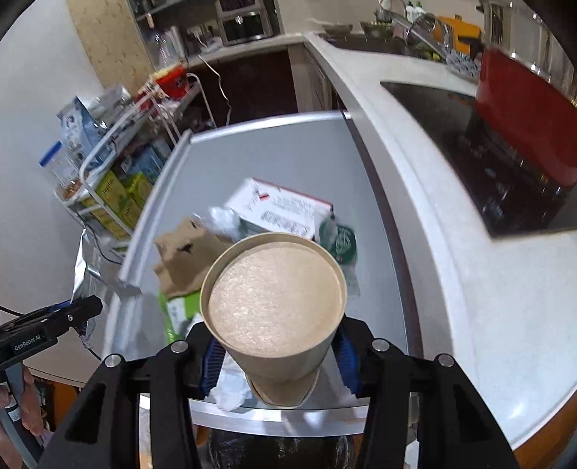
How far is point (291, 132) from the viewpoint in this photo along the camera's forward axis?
0.433m

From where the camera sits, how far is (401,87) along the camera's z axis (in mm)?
267

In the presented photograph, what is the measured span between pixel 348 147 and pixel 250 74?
109.3 centimetres

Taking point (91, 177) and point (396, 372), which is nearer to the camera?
point (396, 372)

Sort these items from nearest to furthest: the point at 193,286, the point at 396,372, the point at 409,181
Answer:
the point at 396,372 < the point at 409,181 < the point at 193,286

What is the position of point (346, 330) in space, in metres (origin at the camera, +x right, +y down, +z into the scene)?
(0.025, 0.040, 0.089)

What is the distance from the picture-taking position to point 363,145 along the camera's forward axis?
1.226ft

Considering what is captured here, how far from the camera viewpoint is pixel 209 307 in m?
0.080

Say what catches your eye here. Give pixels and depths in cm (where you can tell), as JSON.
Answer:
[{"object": "black-lined bin", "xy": [280, 458]}, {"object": "white carton", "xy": [276, 210], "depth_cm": 28.9}, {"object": "green packet", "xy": [178, 310], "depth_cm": 22.1}, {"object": "brown paper cup", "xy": [274, 298], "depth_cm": 8.3}, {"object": "brown paper scrap", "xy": [186, 253], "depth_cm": 23.7}, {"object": "white counter", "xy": [460, 276], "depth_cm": 10.9}]

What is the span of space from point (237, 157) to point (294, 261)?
367 mm

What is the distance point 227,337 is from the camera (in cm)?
7.2

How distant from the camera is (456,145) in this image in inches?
6.87

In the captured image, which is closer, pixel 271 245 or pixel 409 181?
pixel 271 245

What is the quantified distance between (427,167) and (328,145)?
0.822 feet

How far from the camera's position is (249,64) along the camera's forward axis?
1.028m

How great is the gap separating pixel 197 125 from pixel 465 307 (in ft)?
4.456

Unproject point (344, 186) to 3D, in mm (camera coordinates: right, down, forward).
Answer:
(80, -70, 325)

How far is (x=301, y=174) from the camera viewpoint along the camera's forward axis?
35.4cm
